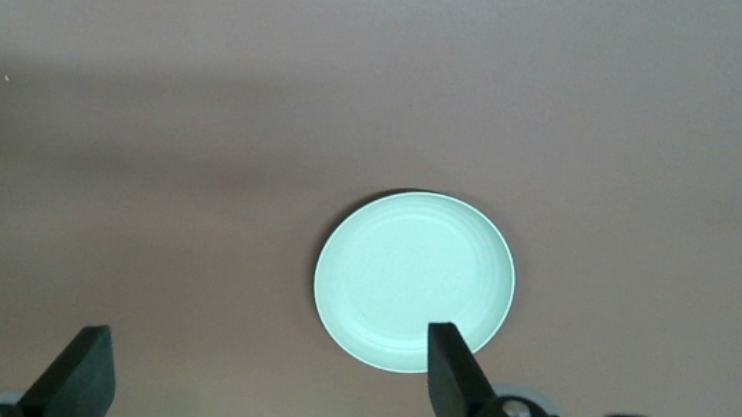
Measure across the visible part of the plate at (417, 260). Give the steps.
Physical size ≈ 22.5 cm
Opposite edges: (321, 316), (506, 244)
Apparent size = √((506 − 321)² + (316 − 244)²) = 199 px
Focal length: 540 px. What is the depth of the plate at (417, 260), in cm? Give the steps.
Depth = focal length × physical size ÷ apparent size = 540 × 22.5 ÷ 199 = 61.1 cm
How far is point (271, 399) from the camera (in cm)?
67.2
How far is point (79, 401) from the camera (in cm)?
12.7
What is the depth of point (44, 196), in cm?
61.6
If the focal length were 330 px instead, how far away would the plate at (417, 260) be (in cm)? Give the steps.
Depth = focal length × physical size ÷ apparent size = 330 × 22.5 ÷ 199 = 37.3 cm
